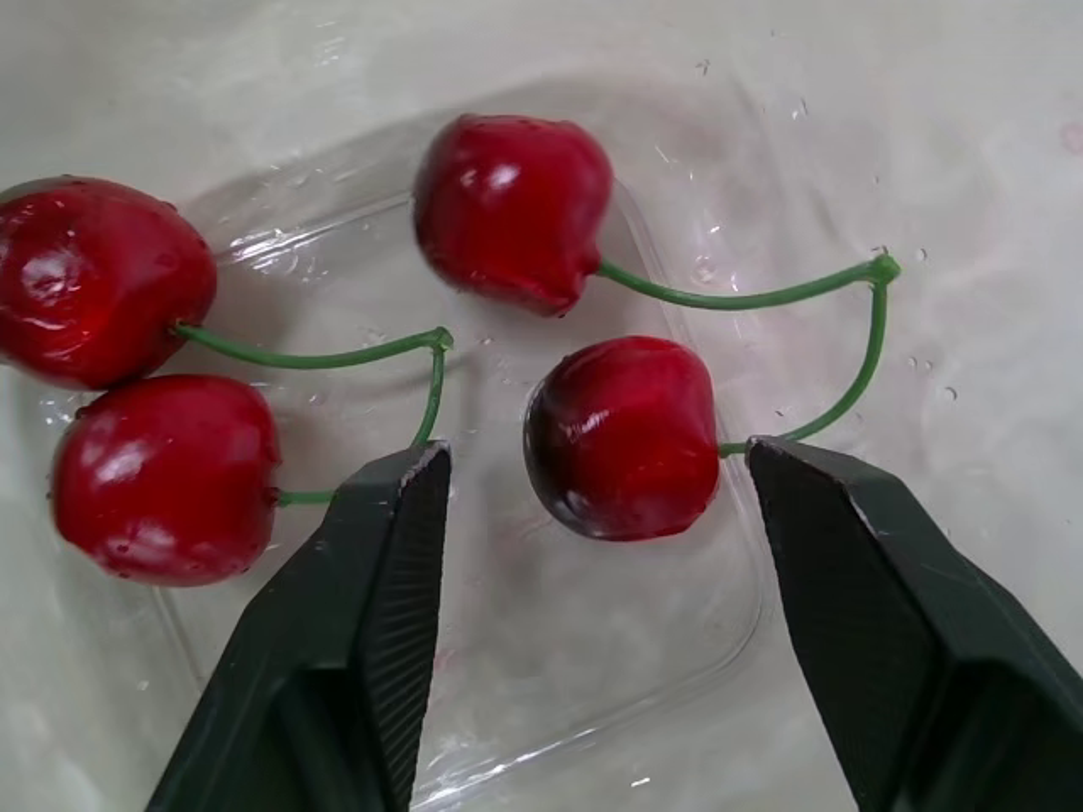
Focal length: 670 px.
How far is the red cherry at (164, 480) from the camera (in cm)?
10.1
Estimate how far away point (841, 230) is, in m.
0.124
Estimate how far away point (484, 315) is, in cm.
11.9
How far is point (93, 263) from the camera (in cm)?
9.2
